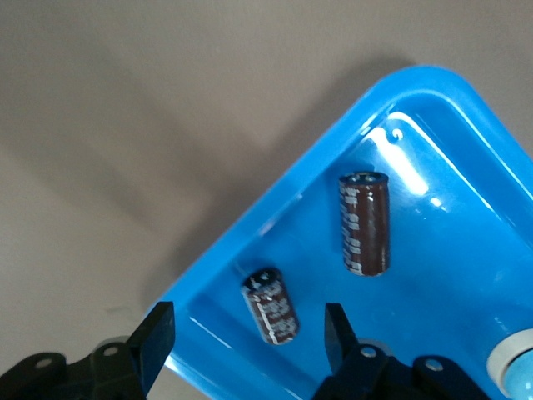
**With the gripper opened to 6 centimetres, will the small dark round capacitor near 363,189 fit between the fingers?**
yep

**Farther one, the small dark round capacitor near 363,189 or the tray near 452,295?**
tray

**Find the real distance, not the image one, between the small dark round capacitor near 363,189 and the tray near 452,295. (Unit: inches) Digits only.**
4.9

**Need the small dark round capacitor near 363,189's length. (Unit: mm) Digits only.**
65

